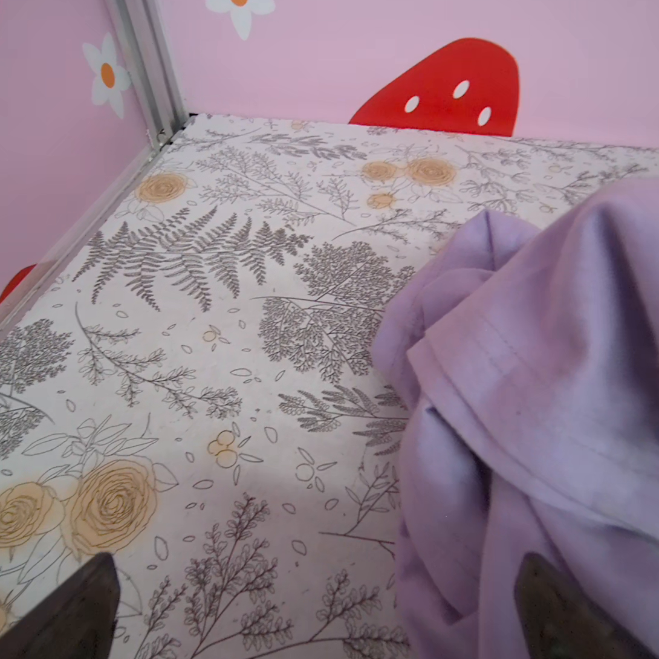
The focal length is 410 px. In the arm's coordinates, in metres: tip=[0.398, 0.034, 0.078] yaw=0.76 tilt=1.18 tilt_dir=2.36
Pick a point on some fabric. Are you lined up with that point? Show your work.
Fabric: at (649, 368)
Spot straight below the gripper: (330, 625)
Offset right in the picture ≈ 0.083 m
Offset up in the picture ≈ 0.037 m
Picture right, in the arm's axes = (cos(yaw), sin(yaw)) = (cos(0.76), sin(0.76)) = (0.725, 0.689)
Picture up, in the arm's axes = (-sin(yaw), cos(yaw)) = (-0.689, 0.725)
Move = offset right · picture right + offset up · picture up = 0.083 · (0.725, 0.689) + 0.037 · (-0.689, 0.725) = (0.035, 0.084) m
Goal = tip + move = (0.398, 0.034) + (0.035, 0.084) = (0.433, 0.118) m
Length of the move = √(0.035² + 0.084²) = 0.091 m
Lined up (within 0.02 m)? 0.091 ≥ 0.02, so no
